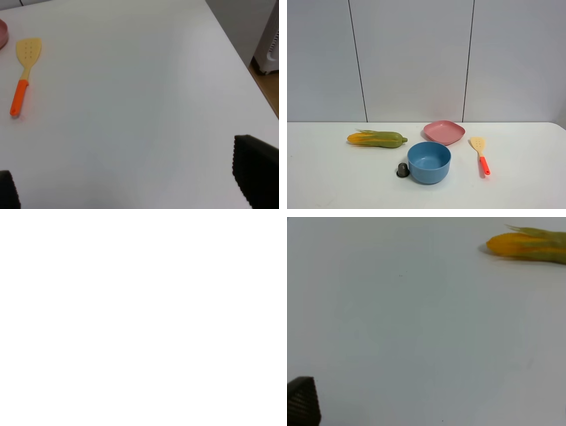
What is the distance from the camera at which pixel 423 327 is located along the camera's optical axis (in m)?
0.357

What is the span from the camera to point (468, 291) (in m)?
0.400

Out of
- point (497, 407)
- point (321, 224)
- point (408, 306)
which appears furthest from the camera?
point (321, 224)

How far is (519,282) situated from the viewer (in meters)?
0.414

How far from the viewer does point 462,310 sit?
1.236 ft

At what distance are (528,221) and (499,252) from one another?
5.65 inches

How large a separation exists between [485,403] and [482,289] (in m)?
0.184

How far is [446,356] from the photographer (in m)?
0.330

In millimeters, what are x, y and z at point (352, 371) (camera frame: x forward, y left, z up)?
(317, 94, -62)

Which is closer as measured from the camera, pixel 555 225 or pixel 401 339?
pixel 401 339

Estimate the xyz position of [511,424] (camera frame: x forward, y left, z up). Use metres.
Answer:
(0.283, -0.093, -0.112)

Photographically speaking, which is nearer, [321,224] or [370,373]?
[370,373]

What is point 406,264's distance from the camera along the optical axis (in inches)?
17.21

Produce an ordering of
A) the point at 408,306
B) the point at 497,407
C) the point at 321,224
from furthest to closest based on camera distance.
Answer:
the point at 321,224
the point at 408,306
the point at 497,407

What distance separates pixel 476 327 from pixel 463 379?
82 mm

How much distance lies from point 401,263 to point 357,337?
0.165 meters

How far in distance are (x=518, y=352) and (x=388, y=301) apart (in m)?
0.201

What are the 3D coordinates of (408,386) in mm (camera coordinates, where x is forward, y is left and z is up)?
(306, 22, -78)

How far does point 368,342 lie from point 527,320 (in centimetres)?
23.0

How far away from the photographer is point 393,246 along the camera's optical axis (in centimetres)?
46.5

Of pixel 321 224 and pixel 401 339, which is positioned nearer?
pixel 401 339

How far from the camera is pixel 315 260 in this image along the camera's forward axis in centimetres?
43.8

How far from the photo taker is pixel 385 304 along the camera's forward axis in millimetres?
381
